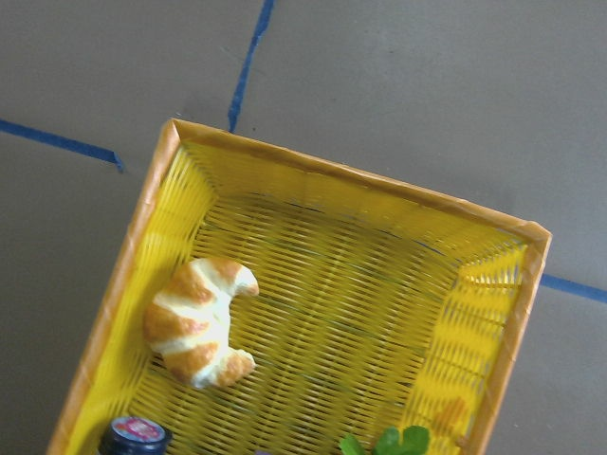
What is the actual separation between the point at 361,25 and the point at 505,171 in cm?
17.8

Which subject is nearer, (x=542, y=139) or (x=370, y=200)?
(x=370, y=200)

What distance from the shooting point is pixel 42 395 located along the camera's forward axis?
0.368 m

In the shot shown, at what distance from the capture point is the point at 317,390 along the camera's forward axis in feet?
1.180

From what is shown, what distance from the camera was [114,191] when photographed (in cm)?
37.8

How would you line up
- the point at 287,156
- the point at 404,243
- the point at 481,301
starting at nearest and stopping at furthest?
the point at 287,156
the point at 481,301
the point at 404,243

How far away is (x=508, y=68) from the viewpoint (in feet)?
1.250

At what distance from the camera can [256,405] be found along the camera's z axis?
0.359 meters

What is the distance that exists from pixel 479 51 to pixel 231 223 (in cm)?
26.1

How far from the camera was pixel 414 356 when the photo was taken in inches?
14.23

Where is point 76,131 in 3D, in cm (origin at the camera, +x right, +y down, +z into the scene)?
(-19.8, -8.3, 38.1)

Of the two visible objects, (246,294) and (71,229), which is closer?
(246,294)

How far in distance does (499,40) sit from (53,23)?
1.287ft

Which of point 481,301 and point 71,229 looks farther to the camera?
point 71,229

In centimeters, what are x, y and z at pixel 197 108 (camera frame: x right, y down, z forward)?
(-9.3, -10.2, 38.1)

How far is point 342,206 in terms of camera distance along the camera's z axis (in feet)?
1.147

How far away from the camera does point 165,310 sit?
1.045 feet

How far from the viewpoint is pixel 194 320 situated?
1.054ft

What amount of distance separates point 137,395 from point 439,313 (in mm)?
257

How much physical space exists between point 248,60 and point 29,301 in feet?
0.920

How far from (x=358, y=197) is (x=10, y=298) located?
1.006ft

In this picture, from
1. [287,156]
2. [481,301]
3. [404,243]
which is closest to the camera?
[287,156]

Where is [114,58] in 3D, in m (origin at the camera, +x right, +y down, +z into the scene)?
(-0.167, -0.147, 0.384)
